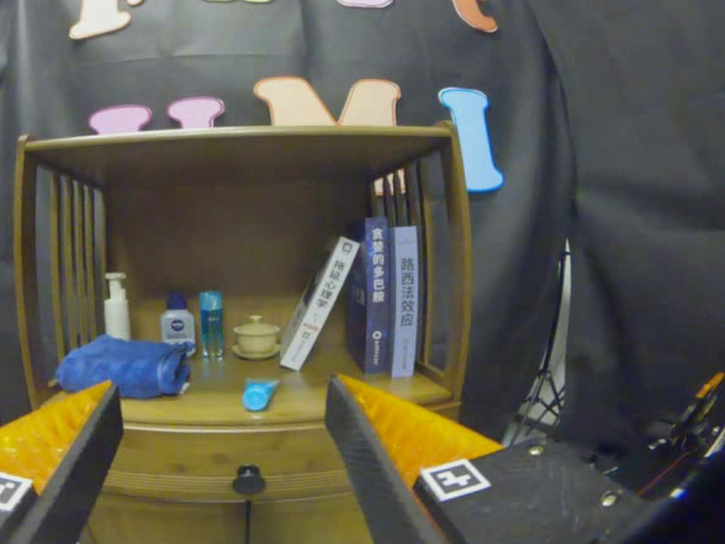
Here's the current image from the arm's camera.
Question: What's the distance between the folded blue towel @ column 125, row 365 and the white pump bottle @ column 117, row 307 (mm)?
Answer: About 201 millimeters, straight-line.

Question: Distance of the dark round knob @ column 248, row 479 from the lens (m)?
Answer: About 0.400 meters.

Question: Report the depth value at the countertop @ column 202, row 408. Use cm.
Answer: The countertop @ column 202, row 408 sits about 45.3 centimeters away.

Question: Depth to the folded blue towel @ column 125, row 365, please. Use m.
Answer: I'd estimate 0.441 meters.

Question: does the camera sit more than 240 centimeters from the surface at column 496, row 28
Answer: no

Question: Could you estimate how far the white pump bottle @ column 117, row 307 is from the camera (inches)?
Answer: Close to 23.3 inches.

